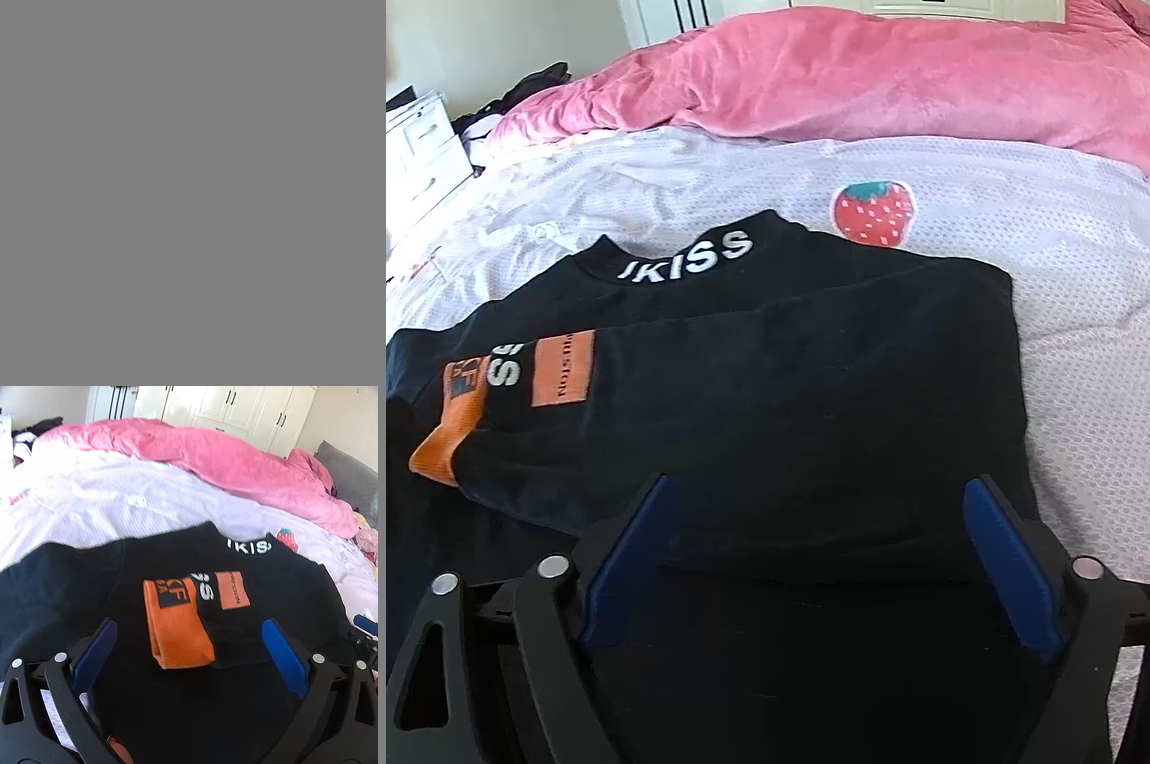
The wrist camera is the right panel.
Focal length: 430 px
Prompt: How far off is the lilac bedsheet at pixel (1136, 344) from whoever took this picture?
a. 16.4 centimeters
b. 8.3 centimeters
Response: a

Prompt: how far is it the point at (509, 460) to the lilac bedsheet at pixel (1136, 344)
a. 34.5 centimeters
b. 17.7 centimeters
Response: a

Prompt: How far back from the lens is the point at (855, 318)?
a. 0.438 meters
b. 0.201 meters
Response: b

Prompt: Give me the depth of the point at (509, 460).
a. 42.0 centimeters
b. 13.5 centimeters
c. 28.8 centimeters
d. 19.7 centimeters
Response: d

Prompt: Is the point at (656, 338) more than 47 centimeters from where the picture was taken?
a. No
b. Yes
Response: a

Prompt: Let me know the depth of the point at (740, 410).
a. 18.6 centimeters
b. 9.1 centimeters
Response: a

